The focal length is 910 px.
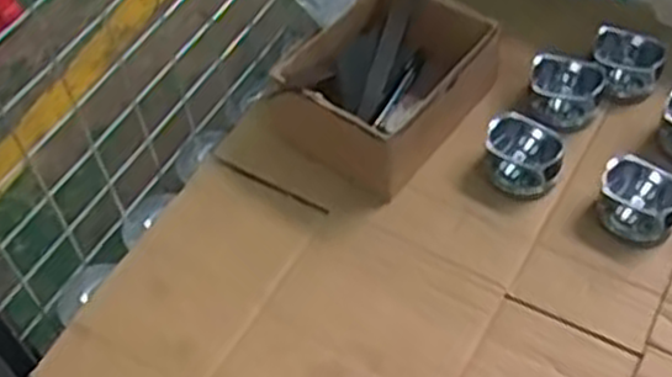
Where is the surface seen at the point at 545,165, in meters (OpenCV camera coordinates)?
(0.199, -0.022, 0.860)

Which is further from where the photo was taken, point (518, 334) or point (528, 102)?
point (528, 102)

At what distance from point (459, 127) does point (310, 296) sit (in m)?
0.234

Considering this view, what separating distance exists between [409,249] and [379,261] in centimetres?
3.2

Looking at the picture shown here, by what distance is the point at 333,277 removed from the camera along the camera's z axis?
838 mm

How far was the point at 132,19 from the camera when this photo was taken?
5.003 ft

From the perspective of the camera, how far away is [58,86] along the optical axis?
147.1 cm

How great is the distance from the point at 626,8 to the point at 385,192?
0.395 m

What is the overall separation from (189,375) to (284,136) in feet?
0.851

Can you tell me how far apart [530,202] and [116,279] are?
0.401 m

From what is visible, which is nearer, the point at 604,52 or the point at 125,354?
the point at 125,354

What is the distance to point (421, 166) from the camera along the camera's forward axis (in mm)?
885

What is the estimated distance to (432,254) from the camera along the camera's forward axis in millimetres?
852

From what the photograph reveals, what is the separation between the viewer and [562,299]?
821 millimetres

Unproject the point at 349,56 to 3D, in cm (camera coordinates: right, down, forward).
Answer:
(1.4, -13.1, 90.1)

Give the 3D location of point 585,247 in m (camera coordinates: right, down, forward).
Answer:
(0.232, 0.055, 0.844)

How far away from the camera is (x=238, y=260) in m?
0.864

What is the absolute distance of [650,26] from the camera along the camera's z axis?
3.308 ft

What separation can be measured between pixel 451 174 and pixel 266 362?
0.847 ft

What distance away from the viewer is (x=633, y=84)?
92.4cm

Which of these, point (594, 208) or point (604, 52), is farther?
point (604, 52)
